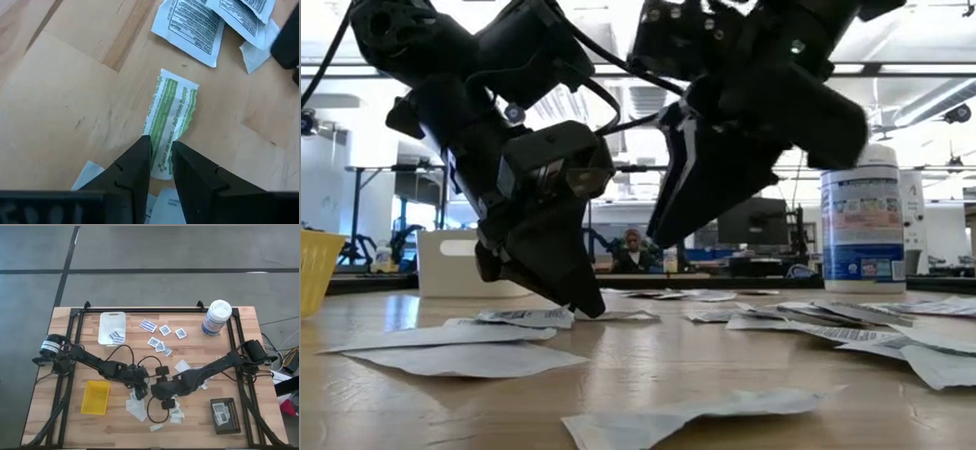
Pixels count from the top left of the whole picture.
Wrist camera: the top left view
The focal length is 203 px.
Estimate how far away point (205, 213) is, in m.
0.064
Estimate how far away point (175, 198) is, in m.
0.103
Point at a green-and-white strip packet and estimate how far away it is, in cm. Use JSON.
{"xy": [174, 108], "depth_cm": 11.2}
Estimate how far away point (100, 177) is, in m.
0.066
